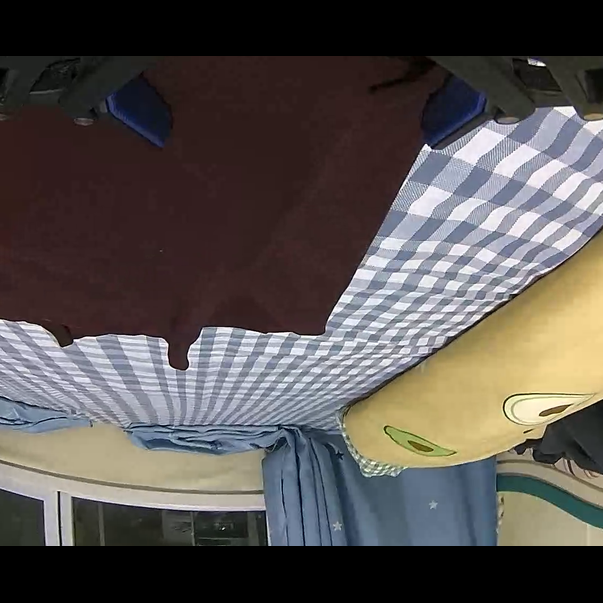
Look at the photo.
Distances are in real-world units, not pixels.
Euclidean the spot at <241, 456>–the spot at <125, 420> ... 44.9 cm.
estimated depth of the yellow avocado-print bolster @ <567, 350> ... 32.2 cm.
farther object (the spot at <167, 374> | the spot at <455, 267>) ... The spot at <167, 374>.
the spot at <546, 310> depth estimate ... 32.5 cm.
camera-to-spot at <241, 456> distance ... 136.6 cm.
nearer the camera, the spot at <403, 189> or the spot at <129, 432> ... The spot at <403, 189>.
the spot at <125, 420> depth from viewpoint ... 113.2 cm.
